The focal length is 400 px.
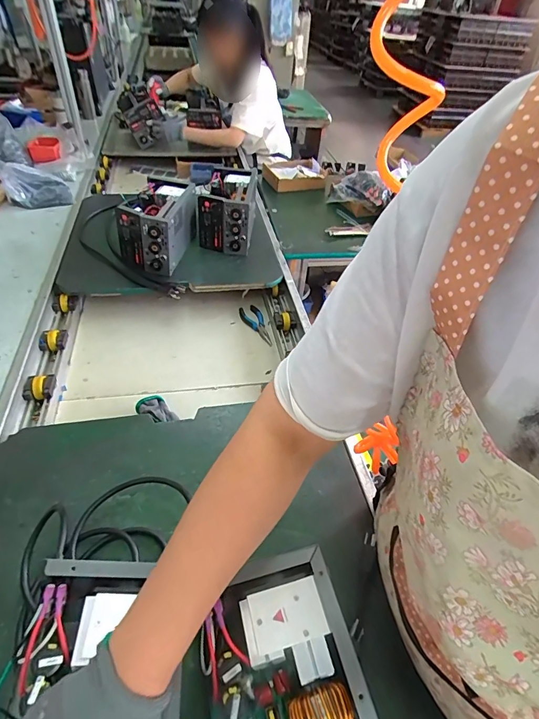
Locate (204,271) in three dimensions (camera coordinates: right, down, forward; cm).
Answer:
(-18.1, -24.2, 110.3)

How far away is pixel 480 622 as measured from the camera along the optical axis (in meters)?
0.237

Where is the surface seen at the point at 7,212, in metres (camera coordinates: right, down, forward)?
(-0.830, -0.465, 1.261)

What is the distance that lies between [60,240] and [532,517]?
1320mm

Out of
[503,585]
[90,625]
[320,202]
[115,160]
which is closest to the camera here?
[503,585]

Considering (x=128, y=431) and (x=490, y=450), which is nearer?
(x=490, y=450)

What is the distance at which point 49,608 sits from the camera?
0.375 meters

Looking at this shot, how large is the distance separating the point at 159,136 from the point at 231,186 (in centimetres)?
80.7

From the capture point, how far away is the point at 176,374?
0.921 meters

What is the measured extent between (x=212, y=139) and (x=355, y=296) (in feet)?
6.228

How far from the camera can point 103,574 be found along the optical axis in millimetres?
397

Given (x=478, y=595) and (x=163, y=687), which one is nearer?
(x=478, y=595)

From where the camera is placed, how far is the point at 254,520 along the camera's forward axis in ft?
1.113

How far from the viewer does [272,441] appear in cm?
34.6

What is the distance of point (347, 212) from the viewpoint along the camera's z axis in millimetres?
1432

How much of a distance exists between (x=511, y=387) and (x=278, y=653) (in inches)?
13.25

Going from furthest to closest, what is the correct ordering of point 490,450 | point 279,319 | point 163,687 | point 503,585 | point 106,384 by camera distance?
1. point 279,319
2. point 106,384
3. point 163,687
4. point 503,585
5. point 490,450

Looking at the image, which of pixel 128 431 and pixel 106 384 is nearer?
pixel 128 431

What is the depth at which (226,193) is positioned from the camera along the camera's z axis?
4.040 feet

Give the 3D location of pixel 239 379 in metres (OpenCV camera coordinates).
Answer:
(-0.070, 0.047, 0.924)

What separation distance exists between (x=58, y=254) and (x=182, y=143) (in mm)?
1007

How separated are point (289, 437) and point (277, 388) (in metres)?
0.045

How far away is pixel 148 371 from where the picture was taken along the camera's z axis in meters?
0.921
